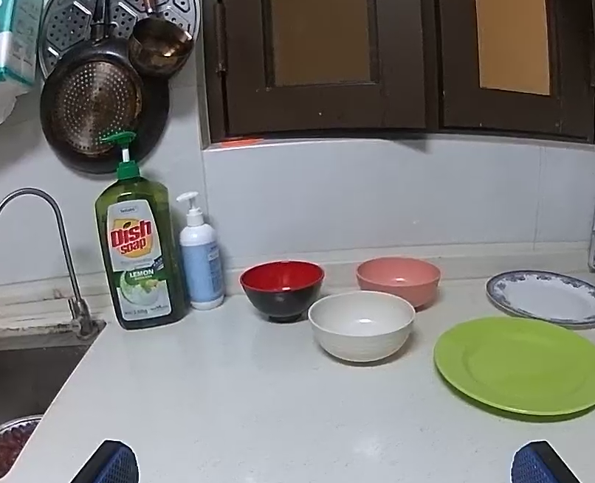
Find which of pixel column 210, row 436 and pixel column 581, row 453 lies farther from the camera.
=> pixel column 210, row 436
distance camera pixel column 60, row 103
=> about 24 in
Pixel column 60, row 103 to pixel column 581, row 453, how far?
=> about 31 in
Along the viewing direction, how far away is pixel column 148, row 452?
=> about 15 in
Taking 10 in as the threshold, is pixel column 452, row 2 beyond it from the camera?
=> yes
